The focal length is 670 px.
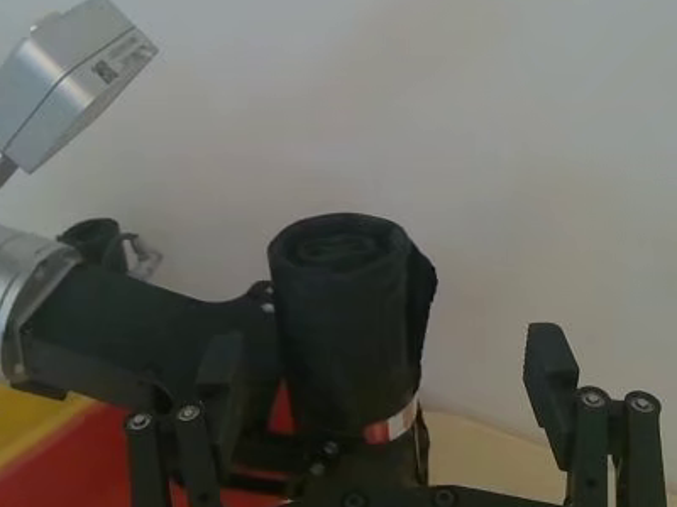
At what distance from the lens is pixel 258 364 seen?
0.719 ft

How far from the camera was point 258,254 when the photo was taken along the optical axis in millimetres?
496

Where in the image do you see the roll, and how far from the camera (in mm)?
(347, 320), 189 mm

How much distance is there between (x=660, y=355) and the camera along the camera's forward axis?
0.340m

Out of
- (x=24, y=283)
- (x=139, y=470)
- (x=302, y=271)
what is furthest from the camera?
(x=24, y=283)

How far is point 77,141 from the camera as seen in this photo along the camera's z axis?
0.575 meters

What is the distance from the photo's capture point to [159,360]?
23.5 centimetres

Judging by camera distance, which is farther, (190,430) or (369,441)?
(369,441)

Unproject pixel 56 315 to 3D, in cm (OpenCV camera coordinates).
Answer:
(-10.4, 2.3, 24.9)

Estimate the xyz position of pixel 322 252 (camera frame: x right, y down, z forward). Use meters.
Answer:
(-0.005, 0.000, 0.197)

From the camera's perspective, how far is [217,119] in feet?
1.524

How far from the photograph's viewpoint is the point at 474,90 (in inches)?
13.52

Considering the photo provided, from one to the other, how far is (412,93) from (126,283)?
190mm

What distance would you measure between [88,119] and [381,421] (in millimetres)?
126

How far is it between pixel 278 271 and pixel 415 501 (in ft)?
0.302

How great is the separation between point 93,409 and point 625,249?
362 mm

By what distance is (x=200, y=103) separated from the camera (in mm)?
469

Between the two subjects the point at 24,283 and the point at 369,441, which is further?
the point at 24,283
